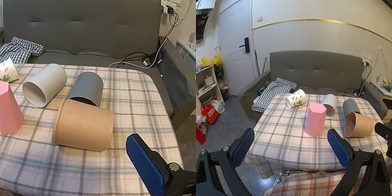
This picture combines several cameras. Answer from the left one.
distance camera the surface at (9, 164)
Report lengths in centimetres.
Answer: 21.4 centimetres
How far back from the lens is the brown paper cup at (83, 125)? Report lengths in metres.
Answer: 0.222 metres
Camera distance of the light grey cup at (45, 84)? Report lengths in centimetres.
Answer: 30.6 centimetres
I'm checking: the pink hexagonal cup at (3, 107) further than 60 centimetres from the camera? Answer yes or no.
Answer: No
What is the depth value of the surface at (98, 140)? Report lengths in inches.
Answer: 9.0 inches
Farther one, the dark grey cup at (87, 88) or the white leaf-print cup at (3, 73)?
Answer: The white leaf-print cup
